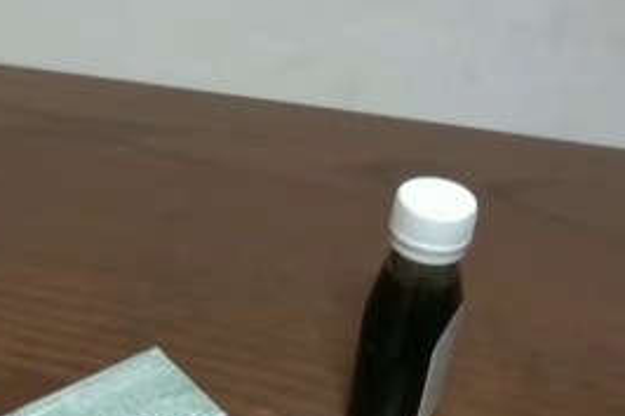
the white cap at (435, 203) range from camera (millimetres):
272
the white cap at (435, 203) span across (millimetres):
29
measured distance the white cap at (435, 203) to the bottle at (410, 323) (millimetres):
48
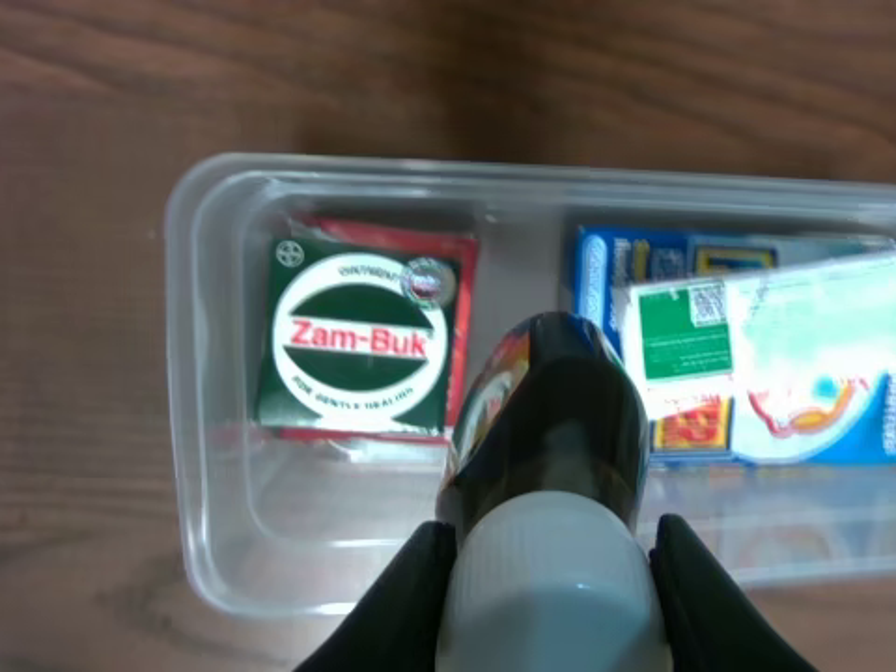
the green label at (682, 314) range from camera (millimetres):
227
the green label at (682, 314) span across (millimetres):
33
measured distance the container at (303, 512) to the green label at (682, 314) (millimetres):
187
